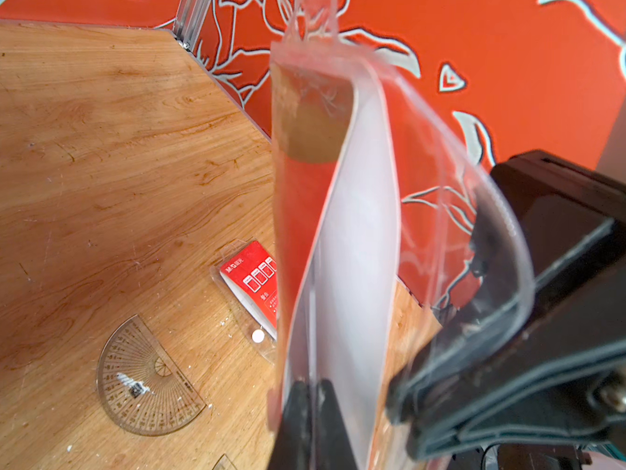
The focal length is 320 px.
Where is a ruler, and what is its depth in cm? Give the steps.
Location: (152, 401)
Edge pixels: (106, 343), (173, 430)
Size in pixels = √((173 - 106)² + (430 - 343)²) = 110 px
Physical size ≈ 8.6 cm
Depth = focal length × physical size / size in pixels = 320 × 8.6 / 110 = 25.0 cm
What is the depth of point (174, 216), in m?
0.365
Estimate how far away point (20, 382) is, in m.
0.217
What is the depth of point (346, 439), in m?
0.073
